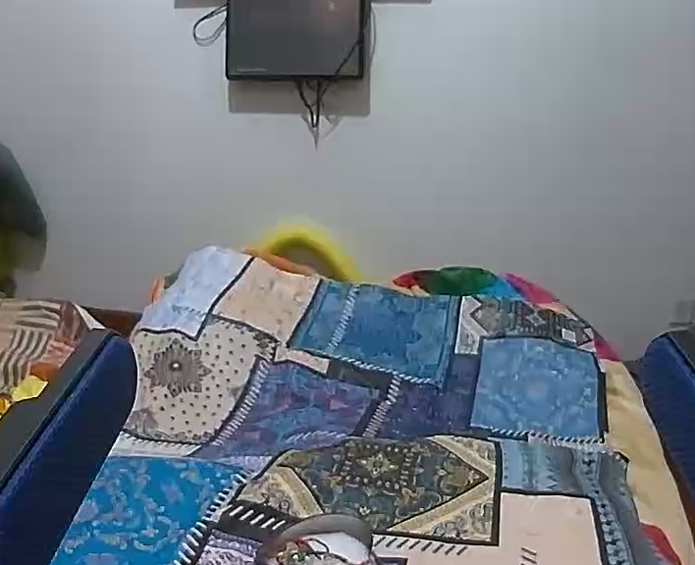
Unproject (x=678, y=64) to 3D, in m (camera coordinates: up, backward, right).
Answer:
(0.611, -1.512, 0.981)

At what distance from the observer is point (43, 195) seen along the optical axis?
1.848m

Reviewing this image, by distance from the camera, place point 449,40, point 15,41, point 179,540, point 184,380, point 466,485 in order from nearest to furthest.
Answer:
point 179,540 → point 466,485 → point 184,380 → point 449,40 → point 15,41

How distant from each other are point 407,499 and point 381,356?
439 millimetres

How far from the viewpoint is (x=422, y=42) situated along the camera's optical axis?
1.582m

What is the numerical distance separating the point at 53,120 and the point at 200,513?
165.1 centimetres

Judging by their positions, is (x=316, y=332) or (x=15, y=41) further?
(x=15, y=41)

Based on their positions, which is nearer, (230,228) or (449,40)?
(449,40)

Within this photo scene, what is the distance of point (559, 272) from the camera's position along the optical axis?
1.759 m

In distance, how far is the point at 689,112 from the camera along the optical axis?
1.555 m

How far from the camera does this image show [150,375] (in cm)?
86.4

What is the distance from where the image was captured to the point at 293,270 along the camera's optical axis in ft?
3.738

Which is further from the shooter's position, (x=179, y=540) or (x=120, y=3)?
(x=120, y=3)

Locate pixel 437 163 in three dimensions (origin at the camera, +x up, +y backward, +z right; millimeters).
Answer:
(336, -1688, 255)

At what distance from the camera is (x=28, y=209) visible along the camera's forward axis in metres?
1.781

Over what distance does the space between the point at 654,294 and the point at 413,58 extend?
1052mm

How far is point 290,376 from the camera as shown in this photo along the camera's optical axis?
35.30 inches

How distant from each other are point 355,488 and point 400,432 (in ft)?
0.563

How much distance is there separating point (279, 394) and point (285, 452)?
0.715ft

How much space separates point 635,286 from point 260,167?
3.963 ft

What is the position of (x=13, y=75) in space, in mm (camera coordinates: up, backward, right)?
(645, -1739, -1143)

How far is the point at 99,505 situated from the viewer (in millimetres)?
520

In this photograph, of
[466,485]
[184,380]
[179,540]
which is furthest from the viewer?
[184,380]
